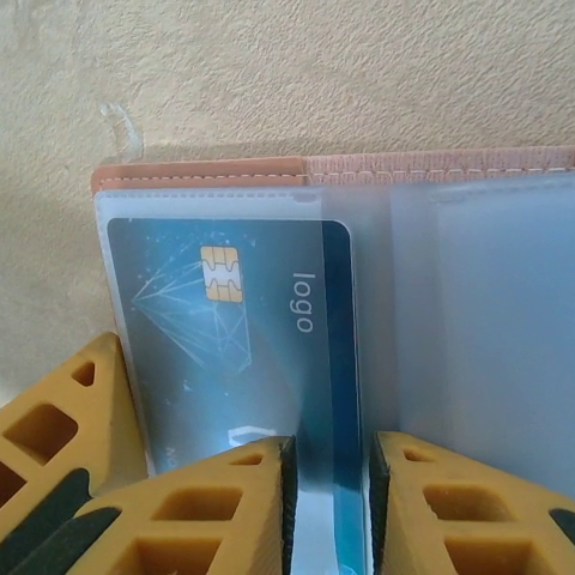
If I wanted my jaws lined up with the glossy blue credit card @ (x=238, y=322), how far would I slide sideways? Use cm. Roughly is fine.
Probably 2 centimetres left.
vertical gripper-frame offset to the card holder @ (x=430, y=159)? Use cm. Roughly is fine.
You need 6 centimetres up.
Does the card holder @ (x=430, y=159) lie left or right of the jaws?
The card holder @ (x=430, y=159)? right.
